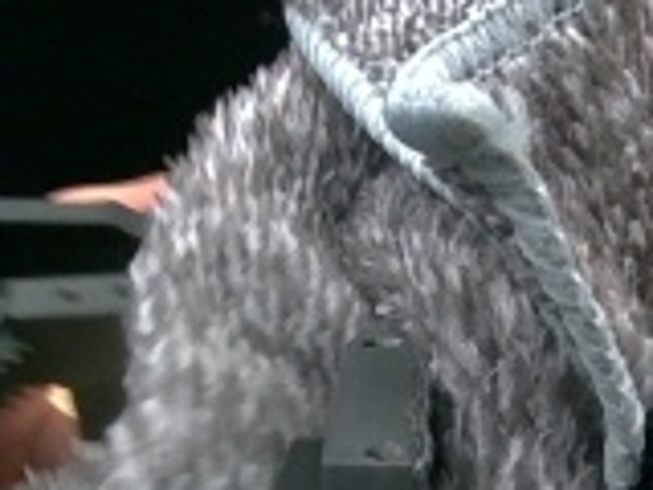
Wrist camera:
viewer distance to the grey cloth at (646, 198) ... 3.3in
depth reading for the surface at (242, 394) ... 3.5in
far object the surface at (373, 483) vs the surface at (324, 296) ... the surface at (324, 296)
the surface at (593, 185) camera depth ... 3.2in
